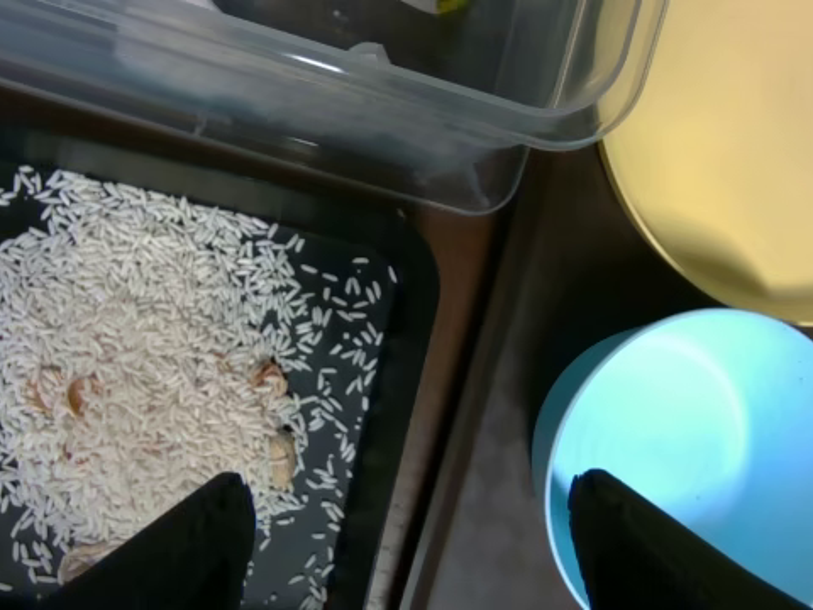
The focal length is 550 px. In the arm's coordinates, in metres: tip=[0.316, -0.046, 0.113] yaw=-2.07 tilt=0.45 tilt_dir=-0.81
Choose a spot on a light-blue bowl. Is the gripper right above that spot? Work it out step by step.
Light-blue bowl: pixel (702, 405)
Where the gripper would land: (359, 385)
Offset right in the picture ≈ 0.143 m
Offset up in the picture ≈ -0.011 m
Picture right, in the arm's axes = (cos(yaw), sin(yaw)) = (cos(-2.07), sin(-2.07)) = (-0.479, -0.878)
Picture up, in the arm's axes = (-sin(yaw), cos(yaw)) = (0.878, -0.479)
Move = offset right × picture right + offset up × picture up = 0.143 × (-0.479, -0.878) + (-0.011) × (0.878, -0.479) = (-0.078, -0.120) m
New position = tip + move = (0.316, -0.046) + (-0.078, -0.120) = (0.238, -0.166) m
Distance to move = √((-0.078)² + (-0.120)²) = 0.143 m
Lined up (within 0.02 m)? 0.143 ≥ 0.02, so no
